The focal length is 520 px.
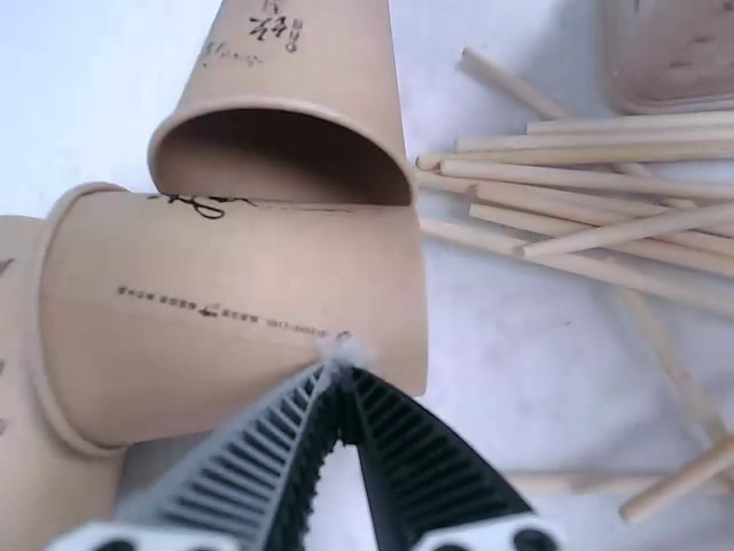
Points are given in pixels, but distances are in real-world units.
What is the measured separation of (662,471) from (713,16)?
129 mm

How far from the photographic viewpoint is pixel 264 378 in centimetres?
11.6

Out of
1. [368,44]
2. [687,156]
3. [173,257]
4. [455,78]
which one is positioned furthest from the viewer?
[455,78]

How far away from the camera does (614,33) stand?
16.8cm

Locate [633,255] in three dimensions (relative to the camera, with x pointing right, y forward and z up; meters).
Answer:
(0.085, 0.166, 0.007)

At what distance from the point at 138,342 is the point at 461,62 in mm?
157

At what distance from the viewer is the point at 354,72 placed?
5.36 inches

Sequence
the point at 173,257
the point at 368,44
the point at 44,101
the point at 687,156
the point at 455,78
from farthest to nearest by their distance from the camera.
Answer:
the point at 44,101
the point at 455,78
the point at 687,156
the point at 368,44
the point at 173,257

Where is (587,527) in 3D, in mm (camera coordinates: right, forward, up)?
(62, 146, -70)

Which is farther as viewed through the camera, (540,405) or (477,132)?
(477,132)

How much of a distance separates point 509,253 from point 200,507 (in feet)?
0.407

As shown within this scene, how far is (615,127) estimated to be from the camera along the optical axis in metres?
0.179

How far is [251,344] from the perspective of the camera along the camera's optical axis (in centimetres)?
11.3

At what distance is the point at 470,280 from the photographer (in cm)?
17.3

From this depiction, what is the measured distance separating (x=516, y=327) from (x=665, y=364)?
0.142 feet

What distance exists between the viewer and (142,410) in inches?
4.65

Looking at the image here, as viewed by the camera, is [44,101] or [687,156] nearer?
[687,156]

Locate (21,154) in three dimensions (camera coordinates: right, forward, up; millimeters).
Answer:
(-148, 222, 52)

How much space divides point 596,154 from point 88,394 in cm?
16.7

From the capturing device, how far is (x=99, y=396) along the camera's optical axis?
0.378ft

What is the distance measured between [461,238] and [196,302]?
97 millimetres

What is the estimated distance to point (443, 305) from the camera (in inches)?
6.78
